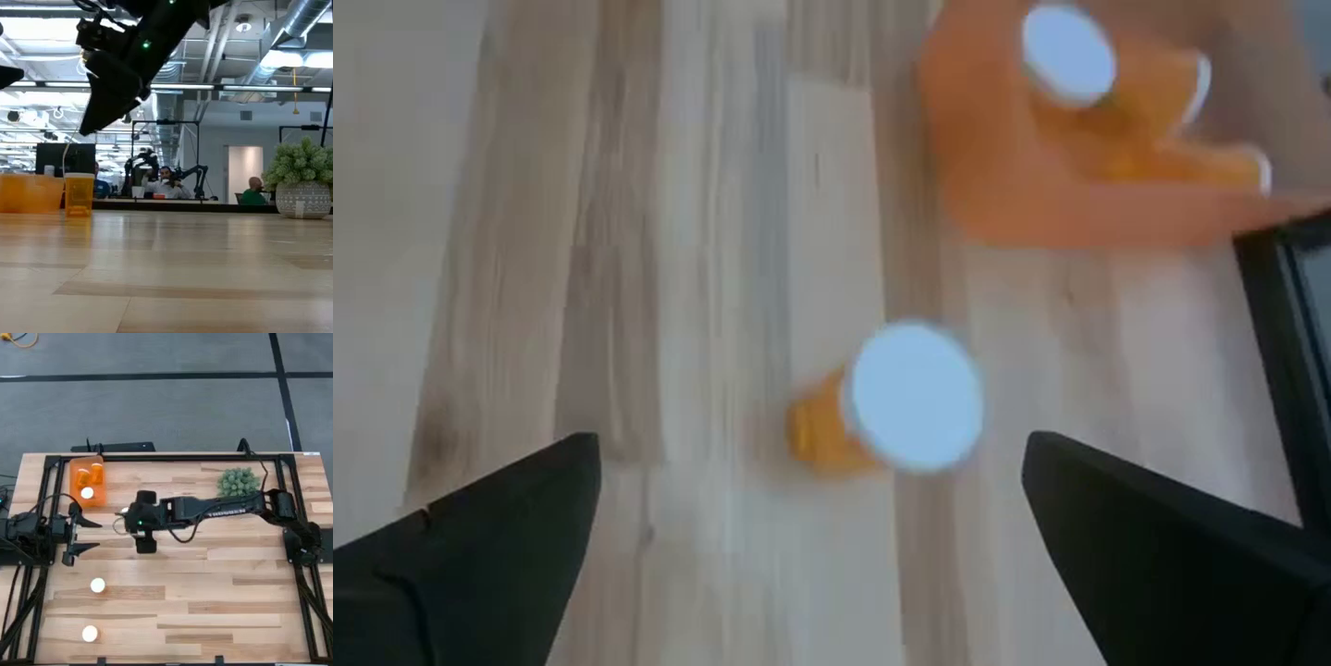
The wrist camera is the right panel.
The approach depth from the fingertips to the upright pill bottle at <894, 407> is about 69 millimetres.
Measured sideways from the fingers, the position of the upright pill bottle at <894, 407> is 31 millimetres to the right.
